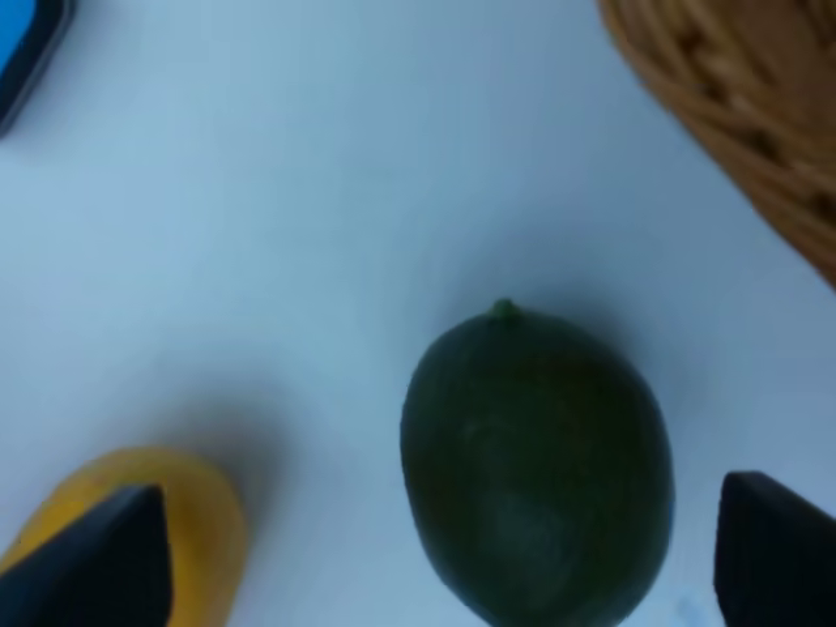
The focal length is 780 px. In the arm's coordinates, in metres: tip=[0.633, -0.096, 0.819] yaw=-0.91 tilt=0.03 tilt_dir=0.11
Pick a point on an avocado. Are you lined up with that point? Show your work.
Avocado: pixel (536, 464)
Where the gripper would land: (435, 400)
Offset right in the image ≈ 0.019 m
Offset up in the image ≈ -0.007 m
Image right, in the arm's axes = (cos(yaw), sin(yaw)) = (cos(-0.91), sin(-0.91)) = (0.614, -0.790)
Image up, in the arm's axes = (-sin(yaw), cos(yaw)) = (0.790, 0.614)
Move = offset right * image right + offset up * image up = 0.019 * (0.614, -0.790) + (-0.007) * (0.790, 0.614) = (0.006, -0.019) m
New position = tip + move = (0.633, -0.096) + (0.006, -0.019) = (0.639, -0.115) m
Length of the move = sqrt(0.006^2 + (-0.019)^2) = 0.01992 m
Lined up (within 0.02 m)? 0.01992 < 0.02, so yes
